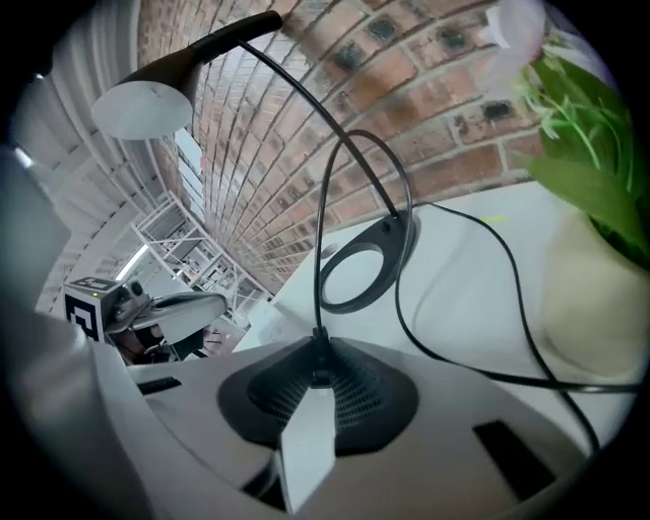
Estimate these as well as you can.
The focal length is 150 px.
[INFO] distance camera to the point at 446,191: 0.210 meters
[INFO] depth reading for the point at 362,173: 0.275 meters
[INFO] distant one of the point at 289,172, the point at 398,212: The point at 289,172
[INFO] the point at 289,172 to the point at 446,191 straight line: 0.353 meters
[INFO] spatial distance the point at 383,344 to the point at 244,245: 1.133 meters
[INFO] the point at 257,212 / the point at 362,173 distance: 0.486 meters
[INFO] the point at 244,245 vs the point at 257,212 nearer: The point at 257,212
